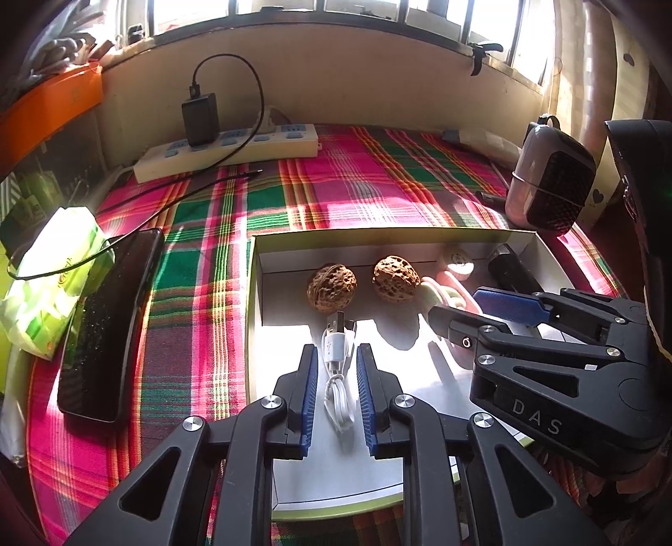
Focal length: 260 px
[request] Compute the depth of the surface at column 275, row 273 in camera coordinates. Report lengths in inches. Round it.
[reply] around 7 in
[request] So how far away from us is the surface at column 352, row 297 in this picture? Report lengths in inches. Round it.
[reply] around 6 in
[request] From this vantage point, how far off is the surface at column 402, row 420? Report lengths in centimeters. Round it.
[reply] around 7 cm
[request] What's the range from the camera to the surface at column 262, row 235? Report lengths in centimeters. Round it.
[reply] around 15 cm
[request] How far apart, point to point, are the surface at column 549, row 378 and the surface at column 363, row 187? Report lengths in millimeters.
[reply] around 243 mm
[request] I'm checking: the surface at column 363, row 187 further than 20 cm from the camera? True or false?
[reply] true
